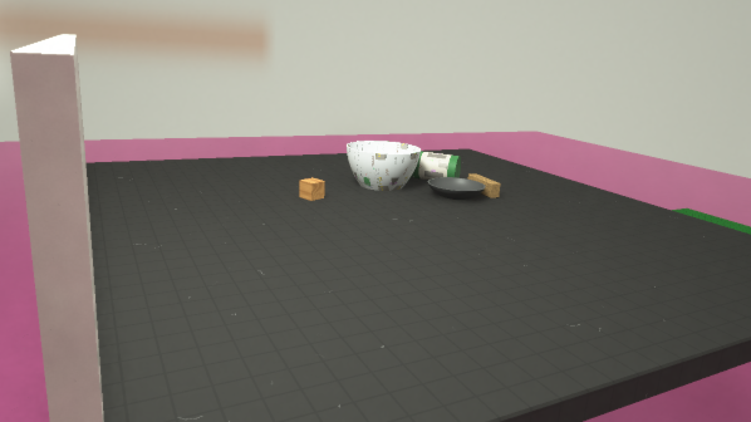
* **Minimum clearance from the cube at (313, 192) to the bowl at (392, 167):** 9 centimeters
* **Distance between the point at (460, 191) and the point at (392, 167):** 12 centimeters
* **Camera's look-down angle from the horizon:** 16 deg
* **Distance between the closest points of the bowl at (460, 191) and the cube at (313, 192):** 19 centimeters
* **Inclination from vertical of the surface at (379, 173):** 22 deg
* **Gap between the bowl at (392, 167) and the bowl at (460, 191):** 3 centimeters
